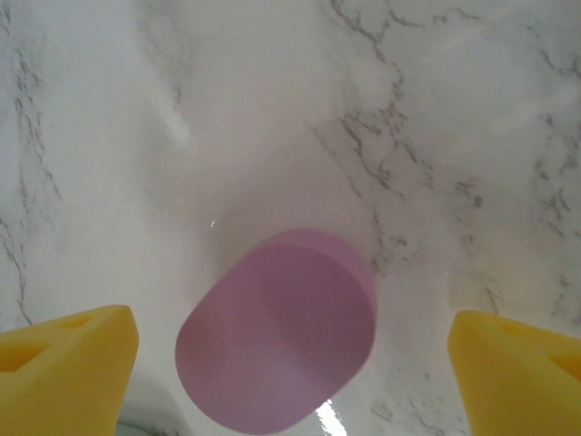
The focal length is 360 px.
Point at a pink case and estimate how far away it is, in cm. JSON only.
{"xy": [277, 331], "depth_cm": 8.4}
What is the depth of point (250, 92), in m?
0.102
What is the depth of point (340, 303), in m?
0.082
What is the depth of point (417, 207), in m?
0.097
